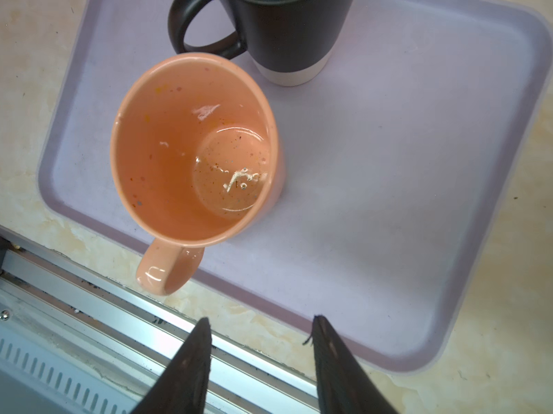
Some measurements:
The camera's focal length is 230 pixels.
The span of the shiny peach mug from edge to edge is 9 cm.
